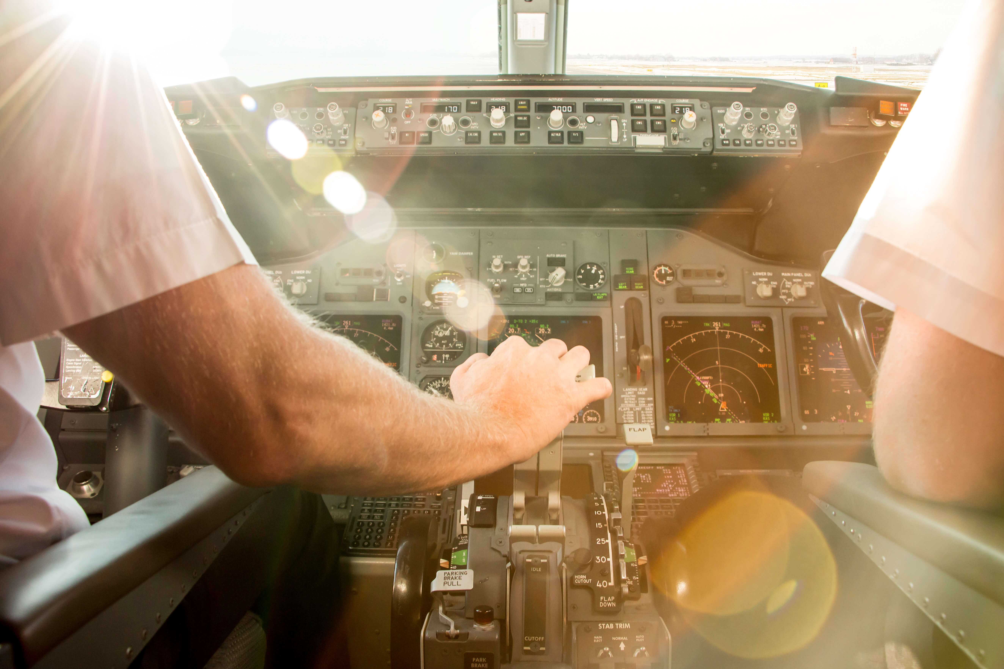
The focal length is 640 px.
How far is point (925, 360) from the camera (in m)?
0.360
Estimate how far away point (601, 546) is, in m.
0.573
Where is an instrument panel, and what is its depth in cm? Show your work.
Position in the image: (610, 307)
Opposite edges: (274, 267), (877, 347)
Size in pixels = √((877 - 274)² + (347 - 267)²) = 608 px
Real size ≈ 88.1 cm
Distance from the camera = focal length × real size / size in pixels = 640 × 88.1 / 608 = 92.7 cm
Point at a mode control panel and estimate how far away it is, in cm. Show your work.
Position in the image: (533, 124)
Opposite edges: (358, 124), (711, 124)
Size in pixels = 711 - 358 = 353 px
Real size ≈ 44.0 cm
Distance from the camera = focal length × real size / size in pixels = 640 × 44.0 / 353 = 79.8 cm
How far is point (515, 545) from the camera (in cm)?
55.2
